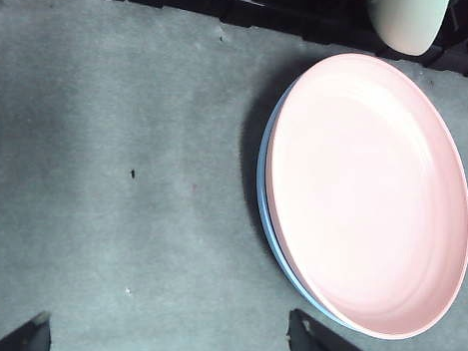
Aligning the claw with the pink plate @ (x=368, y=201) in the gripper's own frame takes 5.9 in right and 1.6 in down.
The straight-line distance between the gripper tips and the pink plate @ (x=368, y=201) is 10.8 in.
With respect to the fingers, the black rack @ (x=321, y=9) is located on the right.
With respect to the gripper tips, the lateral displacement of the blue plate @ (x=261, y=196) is 2.2 in right.
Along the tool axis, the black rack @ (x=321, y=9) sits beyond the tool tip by 10.4 in.
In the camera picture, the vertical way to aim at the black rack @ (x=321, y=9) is up.
